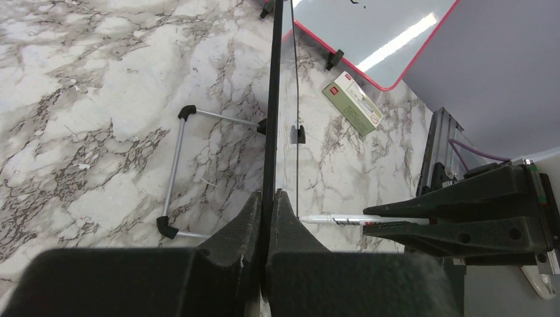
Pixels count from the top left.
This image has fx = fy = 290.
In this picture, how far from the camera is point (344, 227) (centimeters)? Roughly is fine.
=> 41 cm.
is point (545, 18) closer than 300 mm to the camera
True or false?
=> False.
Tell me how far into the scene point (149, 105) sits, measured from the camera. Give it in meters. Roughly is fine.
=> 0.32 m.
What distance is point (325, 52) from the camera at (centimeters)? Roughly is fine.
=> 57 cm.
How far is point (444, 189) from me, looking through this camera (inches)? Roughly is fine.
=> 9 in.
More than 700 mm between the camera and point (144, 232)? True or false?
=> False.
